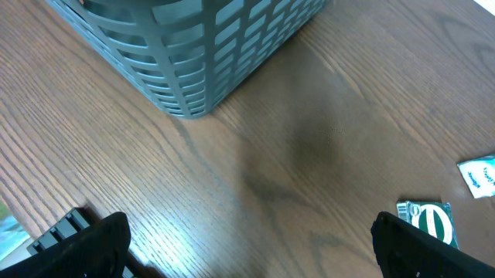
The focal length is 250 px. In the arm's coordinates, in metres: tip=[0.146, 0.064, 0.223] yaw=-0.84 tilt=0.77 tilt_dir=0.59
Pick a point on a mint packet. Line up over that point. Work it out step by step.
Mint packet: at (476, 169)
Going straight down, the gripper lands at: (223, 221)
Gap right in the image ~ 0.357 m
Gap up in the image ~ 0.073 m
Image right, in the arm's axes = (cos(yaw), sin(yaw)) = (cos(-0.84), sin(-0.84)) = (0.667, -0.745)
Image up, in the arm's axes = (-sin(yaw), cos(yaw)) = (0.745, 0.667)
Move = gap right * image right + gap up * image up = 0.357 * (0.667, -0.745) + 0.073 * (0.745, 0.667) = (0.293, -0.217) m
Goal = tip + move = (0.146, 0.064) + (0.293, -0.217) = (0.439, -0.153) m
Distance to move = sqrt(0.293**2 + (-0.217)**2) = 0.365 m
Lined up before the move (within 0.02 m)? 0.365 >= 0.02, so no
